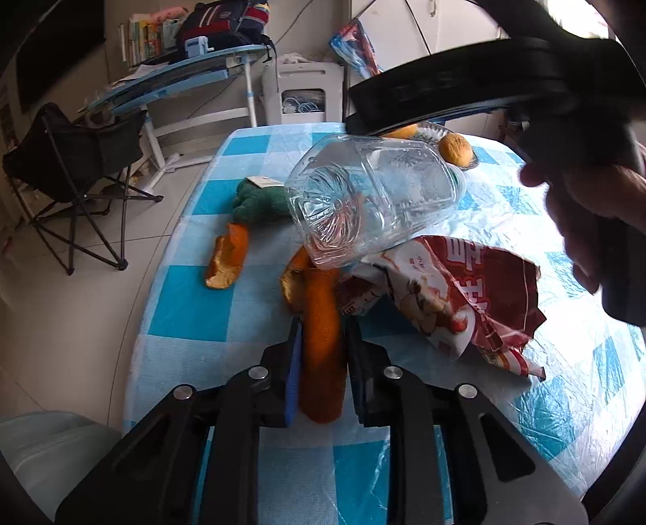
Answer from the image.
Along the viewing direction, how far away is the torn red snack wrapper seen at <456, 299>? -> 3.8 in
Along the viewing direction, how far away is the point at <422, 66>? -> 2.4 in
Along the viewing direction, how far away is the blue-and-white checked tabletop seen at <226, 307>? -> 5.5 in
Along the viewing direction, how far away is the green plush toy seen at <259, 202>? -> 6.3 in
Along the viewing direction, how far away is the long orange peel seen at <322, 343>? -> 4.1 in
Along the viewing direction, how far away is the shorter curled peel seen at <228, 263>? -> 5.7 in
